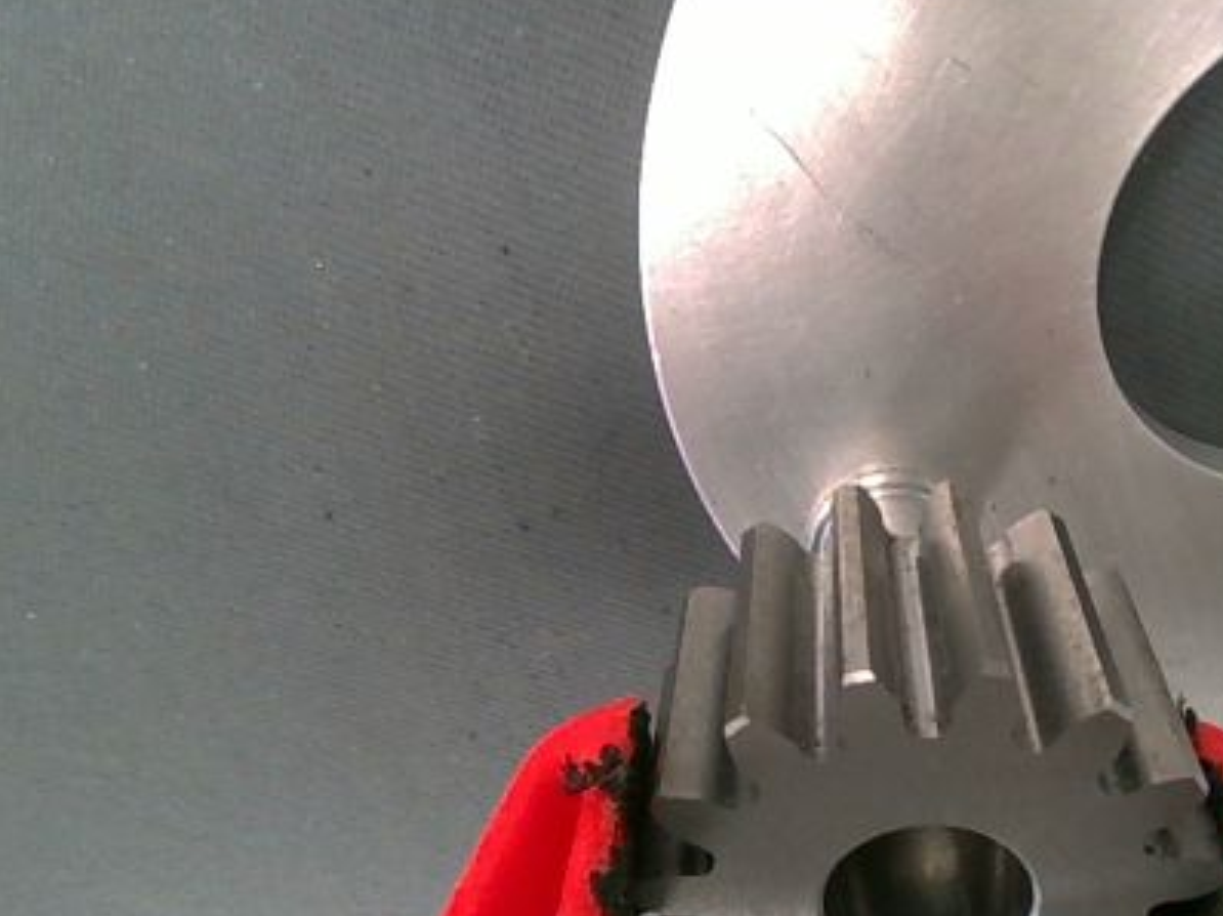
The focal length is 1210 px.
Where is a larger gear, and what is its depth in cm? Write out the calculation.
Location: (929, 803)
Edge pixels: (659, 785), (1203, 785)
Span in pixels = 1203 - 659 = 544 px
Physical span ≈ 3.6 cm
Depth = focal length · physical span / span in pixels = 1210 · 3.6 / 544 = 8.0 cm
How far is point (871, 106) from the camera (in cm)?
10.9
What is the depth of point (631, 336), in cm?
12.4
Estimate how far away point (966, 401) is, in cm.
12.4
